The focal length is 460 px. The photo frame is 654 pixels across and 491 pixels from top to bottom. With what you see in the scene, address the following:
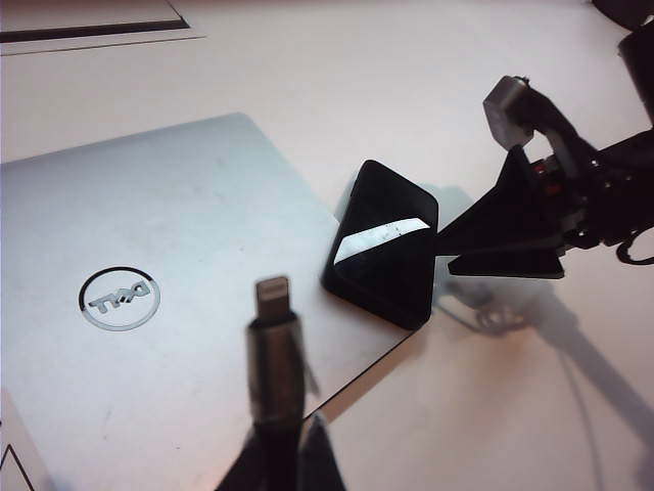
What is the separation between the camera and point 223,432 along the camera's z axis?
237mm

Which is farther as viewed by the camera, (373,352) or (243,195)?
(243,195)

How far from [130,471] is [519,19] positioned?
92.3 cm

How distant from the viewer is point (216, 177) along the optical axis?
33.6 centimetres

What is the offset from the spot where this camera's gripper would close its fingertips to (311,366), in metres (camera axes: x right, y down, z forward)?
(-0.005, 0.034, 0.182)

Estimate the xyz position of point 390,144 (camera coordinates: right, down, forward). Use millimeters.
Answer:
(56, -104, 473)

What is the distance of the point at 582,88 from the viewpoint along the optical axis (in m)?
0.759

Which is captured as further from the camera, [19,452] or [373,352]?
[373,352]

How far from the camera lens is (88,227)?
0.905 feet

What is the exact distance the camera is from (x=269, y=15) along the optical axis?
0.536 meters

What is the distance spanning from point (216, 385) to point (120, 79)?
0.279 meters

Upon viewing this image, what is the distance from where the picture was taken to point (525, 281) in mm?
422

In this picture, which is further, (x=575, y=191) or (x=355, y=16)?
(x=355, y=16)

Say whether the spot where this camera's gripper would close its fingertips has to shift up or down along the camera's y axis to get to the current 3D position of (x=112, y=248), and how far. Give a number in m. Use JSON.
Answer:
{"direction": "up", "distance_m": 0.037}

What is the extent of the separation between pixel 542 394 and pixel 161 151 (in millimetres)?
333

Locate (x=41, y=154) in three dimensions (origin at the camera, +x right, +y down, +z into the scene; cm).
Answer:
(-18.6, -5.8, 29.4)

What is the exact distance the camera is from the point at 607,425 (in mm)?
358

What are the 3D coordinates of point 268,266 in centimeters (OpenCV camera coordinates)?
(-4.5, 1.3, 30.7)

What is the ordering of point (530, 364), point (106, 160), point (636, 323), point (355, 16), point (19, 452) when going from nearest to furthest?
point (19, 452) < point (106, 160) < point (530, 364) < point (636, 323) < point (355, 16)

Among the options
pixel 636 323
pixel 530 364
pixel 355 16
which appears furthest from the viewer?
pixel 355 16

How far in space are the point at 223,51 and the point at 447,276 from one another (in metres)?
0.309

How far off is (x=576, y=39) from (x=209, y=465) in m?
0.999

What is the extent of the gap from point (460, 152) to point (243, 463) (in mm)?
477

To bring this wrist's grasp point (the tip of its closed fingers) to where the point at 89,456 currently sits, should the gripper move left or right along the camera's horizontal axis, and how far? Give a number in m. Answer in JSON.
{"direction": "left", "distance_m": 0.102}

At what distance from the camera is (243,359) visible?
0.864ft

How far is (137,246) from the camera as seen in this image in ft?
0.921

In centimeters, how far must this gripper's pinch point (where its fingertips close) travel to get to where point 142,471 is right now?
15.8
